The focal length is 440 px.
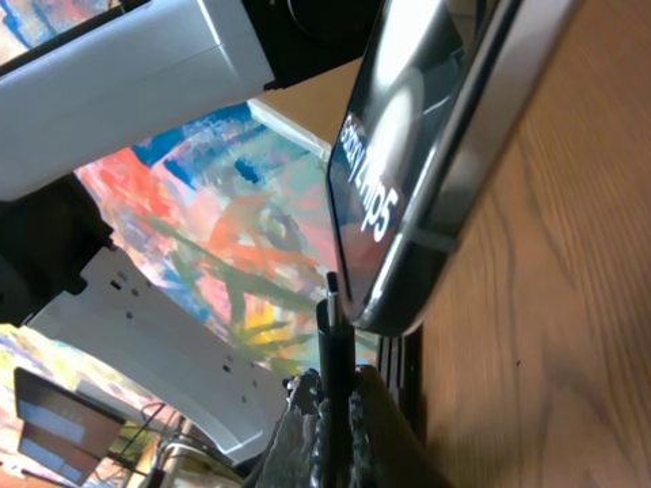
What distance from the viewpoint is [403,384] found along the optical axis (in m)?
0.495

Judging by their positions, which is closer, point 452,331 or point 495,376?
point 495,376

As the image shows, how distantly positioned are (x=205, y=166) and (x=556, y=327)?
764 millimetres

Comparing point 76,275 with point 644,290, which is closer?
point 76,275

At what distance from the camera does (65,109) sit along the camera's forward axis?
20.6cm

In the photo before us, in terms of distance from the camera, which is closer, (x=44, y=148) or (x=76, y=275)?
(x=44, y=148)

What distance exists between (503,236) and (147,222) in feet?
2.849

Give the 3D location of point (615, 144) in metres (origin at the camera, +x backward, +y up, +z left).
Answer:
(-0.412, 0.095, -0.275)

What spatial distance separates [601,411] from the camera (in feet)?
0.980

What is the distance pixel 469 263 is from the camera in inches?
20.80

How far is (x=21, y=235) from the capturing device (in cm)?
25.3

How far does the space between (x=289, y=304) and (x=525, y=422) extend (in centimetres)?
87.9

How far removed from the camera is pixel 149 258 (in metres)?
1.172

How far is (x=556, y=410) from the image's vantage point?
1.079ft

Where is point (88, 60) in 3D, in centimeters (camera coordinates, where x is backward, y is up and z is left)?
(-19.4, 8.2, 10.5)

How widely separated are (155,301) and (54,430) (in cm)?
185.9

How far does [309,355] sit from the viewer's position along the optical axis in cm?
131.8
